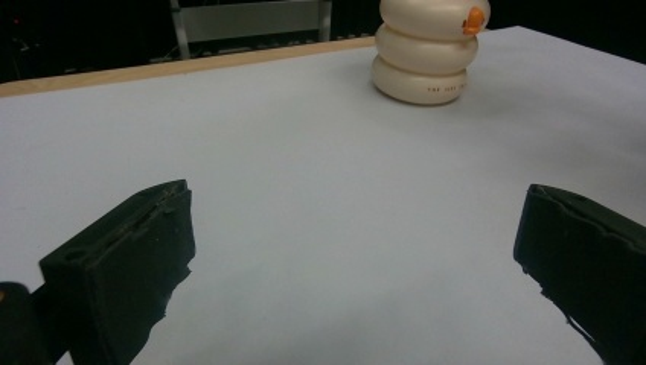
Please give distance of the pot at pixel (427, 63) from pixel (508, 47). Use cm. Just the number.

28.5

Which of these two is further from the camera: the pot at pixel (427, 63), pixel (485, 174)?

pot at pixel (427, 63)

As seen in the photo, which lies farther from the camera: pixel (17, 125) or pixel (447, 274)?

pixel (17, 125)

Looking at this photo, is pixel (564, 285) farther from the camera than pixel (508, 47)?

no

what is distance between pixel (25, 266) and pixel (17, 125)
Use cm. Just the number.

17.2

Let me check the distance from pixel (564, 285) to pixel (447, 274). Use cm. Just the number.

11.6

